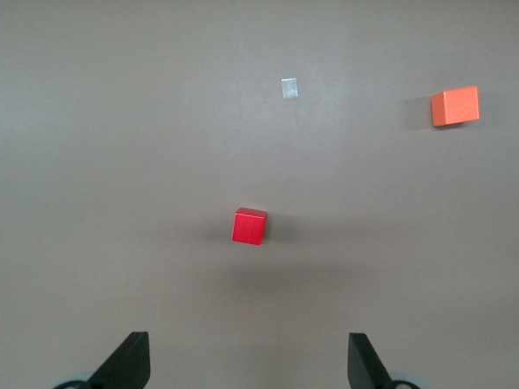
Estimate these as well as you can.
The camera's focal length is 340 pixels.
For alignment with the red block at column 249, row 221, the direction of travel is left.
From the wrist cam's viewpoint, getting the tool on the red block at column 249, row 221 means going up.
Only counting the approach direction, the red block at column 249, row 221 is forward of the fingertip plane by 38.1 cm.
